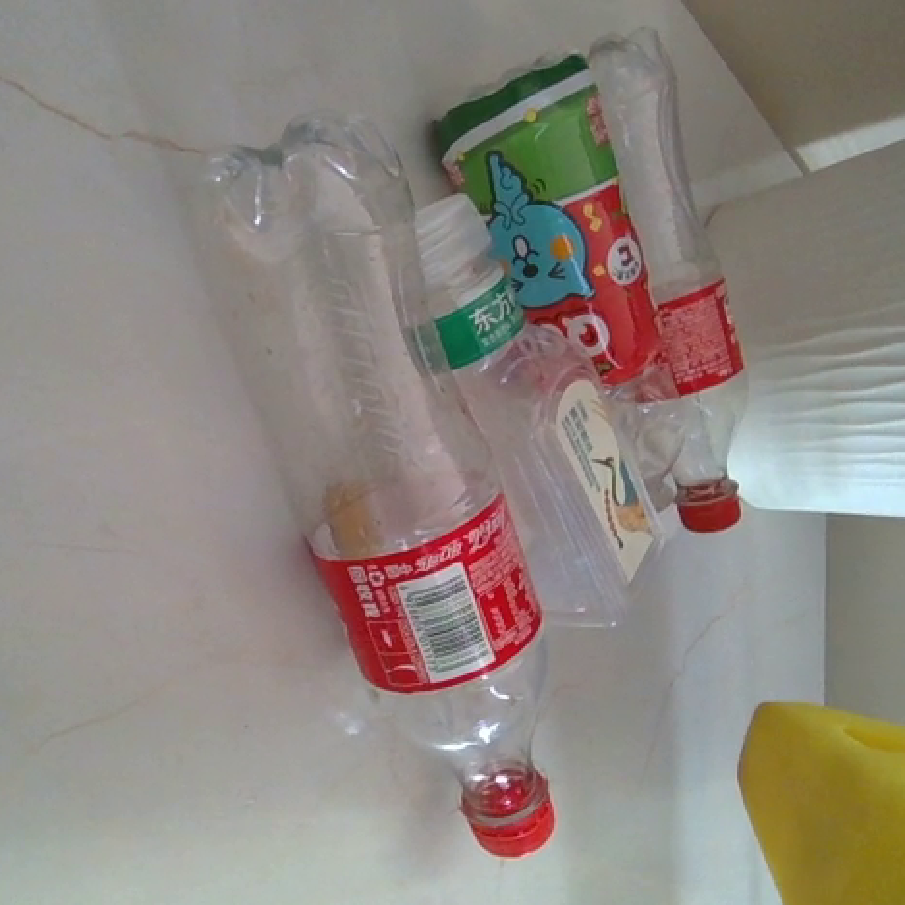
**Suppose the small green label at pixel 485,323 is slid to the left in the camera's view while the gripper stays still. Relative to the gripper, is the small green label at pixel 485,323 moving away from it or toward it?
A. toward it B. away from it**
A

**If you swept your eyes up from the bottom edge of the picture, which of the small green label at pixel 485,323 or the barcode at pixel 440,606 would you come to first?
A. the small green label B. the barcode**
B

